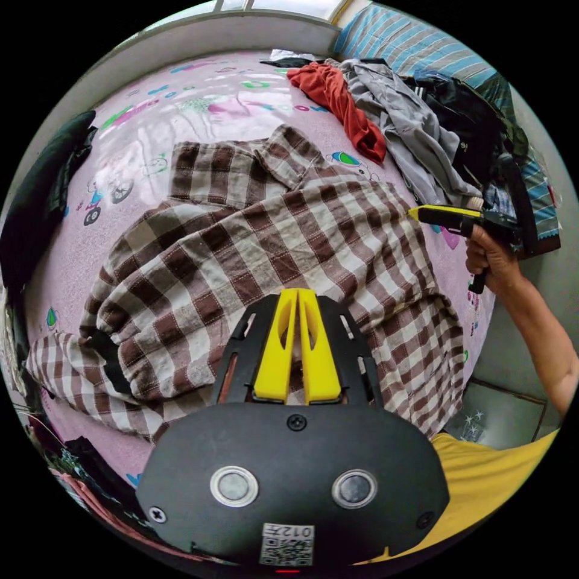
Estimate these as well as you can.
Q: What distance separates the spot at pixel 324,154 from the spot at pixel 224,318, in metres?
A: Approximately 0.357 m
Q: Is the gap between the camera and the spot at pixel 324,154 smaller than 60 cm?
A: Yes
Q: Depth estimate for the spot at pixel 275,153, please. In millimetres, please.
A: Approximately 210 mm
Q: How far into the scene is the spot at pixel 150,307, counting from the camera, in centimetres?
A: Approximately 16.5 cm
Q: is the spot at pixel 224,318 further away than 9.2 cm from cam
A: Yes
